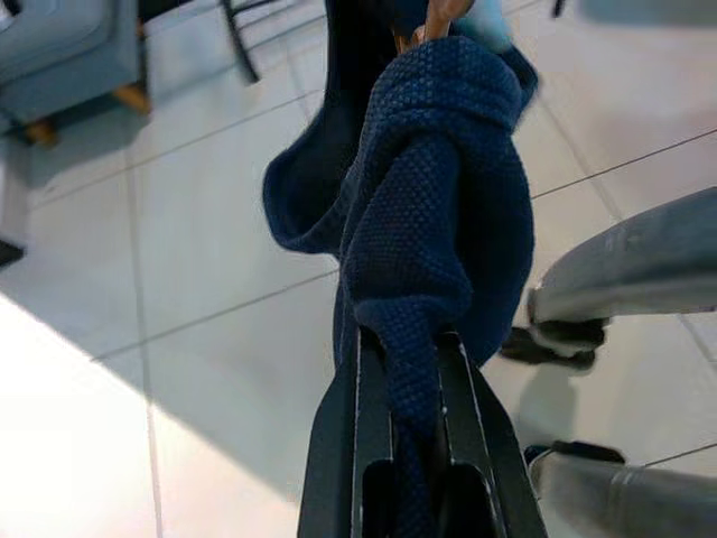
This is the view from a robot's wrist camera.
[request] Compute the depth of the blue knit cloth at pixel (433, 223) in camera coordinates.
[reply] 84 mm
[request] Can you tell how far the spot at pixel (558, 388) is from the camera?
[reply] 834 mm
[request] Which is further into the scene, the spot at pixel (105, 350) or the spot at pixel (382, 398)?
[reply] the spot at pixel (105, 350)
